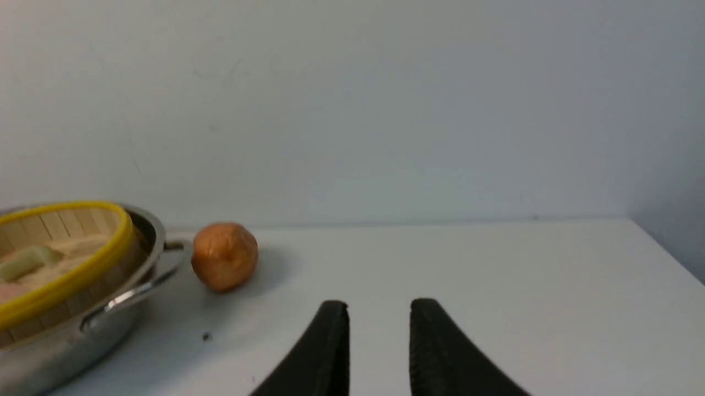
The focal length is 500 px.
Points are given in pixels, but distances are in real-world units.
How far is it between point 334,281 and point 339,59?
22.7cm

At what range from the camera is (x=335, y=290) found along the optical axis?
472 mm

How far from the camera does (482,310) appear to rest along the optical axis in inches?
17.04

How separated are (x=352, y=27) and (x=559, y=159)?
26.6cm

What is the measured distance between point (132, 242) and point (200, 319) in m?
0.09

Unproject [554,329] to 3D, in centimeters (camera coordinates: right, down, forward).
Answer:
(15.5, 9.9, 40.7)

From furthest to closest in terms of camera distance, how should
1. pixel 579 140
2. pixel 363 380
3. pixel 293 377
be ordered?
pixel 579 140 → pixel 363 380 → pixel 293 377

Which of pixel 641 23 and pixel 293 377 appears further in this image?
pixel 641 23

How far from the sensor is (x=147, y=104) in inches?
21.32

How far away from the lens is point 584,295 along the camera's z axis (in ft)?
1.47

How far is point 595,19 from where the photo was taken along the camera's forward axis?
0.48 meters

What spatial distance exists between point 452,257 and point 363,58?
0.23m

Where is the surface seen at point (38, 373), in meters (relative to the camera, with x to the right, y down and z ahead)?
(-0.225, 0.115, 0.346)

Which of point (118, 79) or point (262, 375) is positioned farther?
point (118, 79)

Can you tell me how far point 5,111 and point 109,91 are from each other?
123 mm

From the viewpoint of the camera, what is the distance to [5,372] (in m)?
0.33

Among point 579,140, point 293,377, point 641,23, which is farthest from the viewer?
point 579,140

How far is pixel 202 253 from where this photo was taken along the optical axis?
45.0 cm

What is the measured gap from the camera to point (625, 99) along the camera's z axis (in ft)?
1.70

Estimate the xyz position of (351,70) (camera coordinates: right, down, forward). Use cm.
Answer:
(-1.2, -14.2, 51.9)

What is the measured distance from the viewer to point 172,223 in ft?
2.00

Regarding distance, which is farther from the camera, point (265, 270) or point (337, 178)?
point (337, 178)

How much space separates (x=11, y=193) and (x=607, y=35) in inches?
26.74
